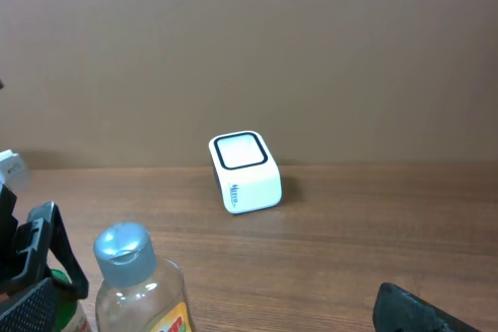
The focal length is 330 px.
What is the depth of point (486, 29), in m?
0.46
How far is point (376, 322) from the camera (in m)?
0.09
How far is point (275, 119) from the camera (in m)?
0.60
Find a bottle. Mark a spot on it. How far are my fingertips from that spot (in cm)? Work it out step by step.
Where the fingertips would meet: pixel (214, 298), depth ≈ 9.5 cm
Bottle: pixel (145, 326), depth ≈ 18.6 cm
Forward = object depth − fingertip depth = 18.6 − 9.5 = 9.1 cm
Right of the fingertips ≈ -4.0 cm
Down from the fingertips ≈ 4.9 cm
Total distance = √(forward² + right² + down²) = √(9.1² + (-4.0)² + 4.9²) = 11.1 cm
